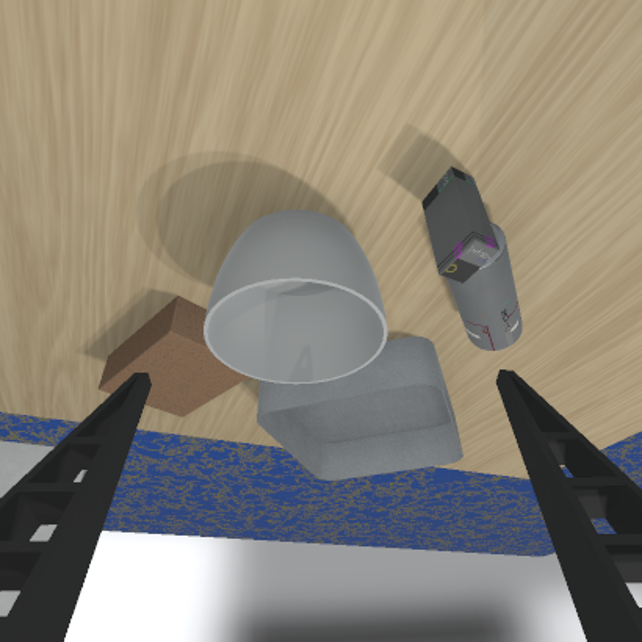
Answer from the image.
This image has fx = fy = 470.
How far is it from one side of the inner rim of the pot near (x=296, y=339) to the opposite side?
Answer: 13.4 cm.
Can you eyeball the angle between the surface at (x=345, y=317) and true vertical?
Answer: 13 deg.
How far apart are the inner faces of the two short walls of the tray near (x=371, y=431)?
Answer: 24.7 cm.
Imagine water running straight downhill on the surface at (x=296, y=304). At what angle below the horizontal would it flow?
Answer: 70 deg.
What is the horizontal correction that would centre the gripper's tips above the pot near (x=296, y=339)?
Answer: 18.7 cm.
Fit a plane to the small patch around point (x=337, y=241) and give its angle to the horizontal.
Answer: 78 deg.
